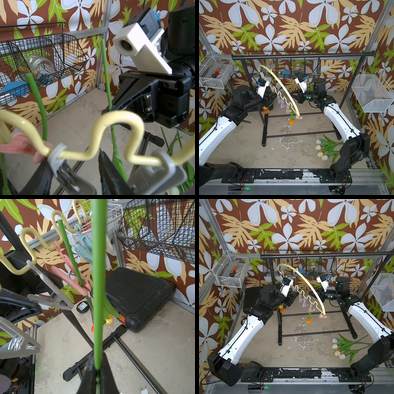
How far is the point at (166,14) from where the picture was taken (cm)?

54.7 centimetres

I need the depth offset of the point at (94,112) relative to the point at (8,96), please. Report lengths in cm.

42.1 centimetres

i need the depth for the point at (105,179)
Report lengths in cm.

7.8 centimetres

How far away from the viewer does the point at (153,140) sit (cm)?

58.5 centimetres

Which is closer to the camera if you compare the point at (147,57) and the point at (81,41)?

the point at (147,57)

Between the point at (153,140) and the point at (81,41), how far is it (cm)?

60.0 centimetres

